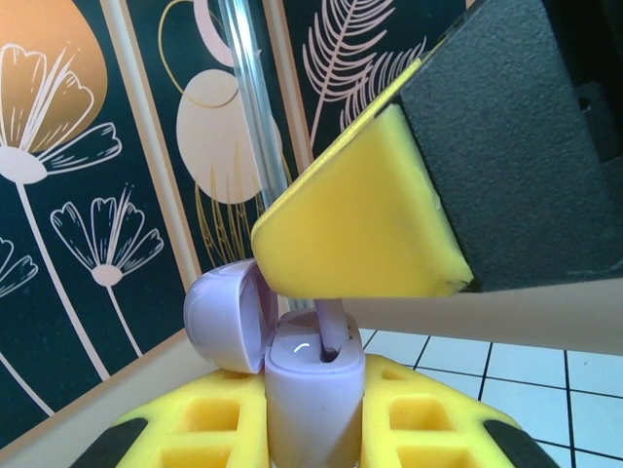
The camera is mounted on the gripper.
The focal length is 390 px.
Which sits further from the lens, the lavender earbud near (331, 331) or the point at (457, 352)?
[a] the point at (457, 352) [b] the lavender earbud near (331, 331)
Answer: a
Depth reading at the lavender charging case near (311, 374)?
[a] 67 millimeters [b] 117 millimeters
Answer: a
Can you tell if the point at (193, 194) is more than 300 millimeters away from the camera?
[a] Yes [b] No
Answer: a
